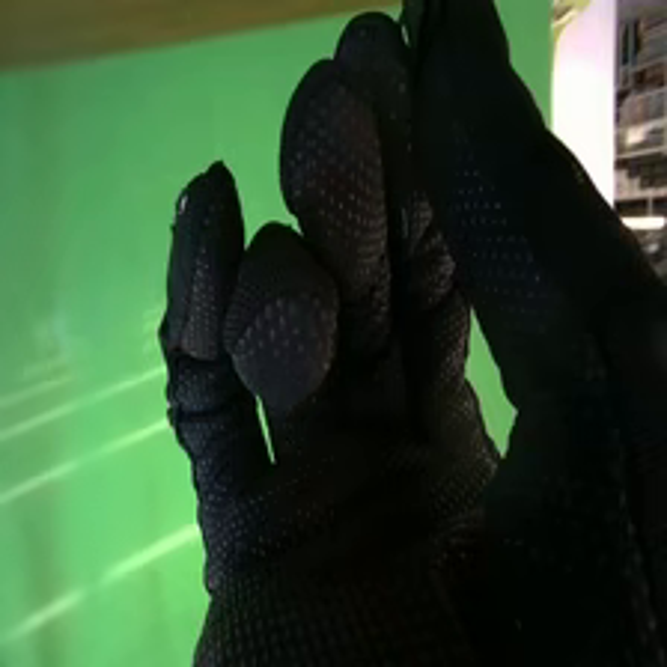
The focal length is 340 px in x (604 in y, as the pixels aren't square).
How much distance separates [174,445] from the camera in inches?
30.99

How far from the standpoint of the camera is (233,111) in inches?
30.54

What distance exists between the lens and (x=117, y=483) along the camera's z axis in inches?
30.20

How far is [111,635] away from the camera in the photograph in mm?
800

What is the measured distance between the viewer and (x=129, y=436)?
2.496ft

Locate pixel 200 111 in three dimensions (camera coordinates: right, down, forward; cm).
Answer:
(-30.4, -27.6, 74.9)

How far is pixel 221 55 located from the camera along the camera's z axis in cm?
75.7

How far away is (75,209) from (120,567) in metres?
0.467

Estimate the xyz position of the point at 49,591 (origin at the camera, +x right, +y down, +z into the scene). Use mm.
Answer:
(-650, 331, 754)

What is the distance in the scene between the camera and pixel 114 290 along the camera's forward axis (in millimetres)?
723

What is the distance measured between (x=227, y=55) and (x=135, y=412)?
1.650 feet

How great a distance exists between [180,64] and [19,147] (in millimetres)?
315

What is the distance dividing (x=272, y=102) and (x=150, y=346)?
1.397 feet

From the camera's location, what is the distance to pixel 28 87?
649mm

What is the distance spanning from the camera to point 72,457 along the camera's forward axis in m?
0.739

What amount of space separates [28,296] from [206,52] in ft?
1.530

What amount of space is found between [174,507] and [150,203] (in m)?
0.403

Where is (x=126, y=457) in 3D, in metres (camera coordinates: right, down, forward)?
(-0.482, 0.163, 0.765)
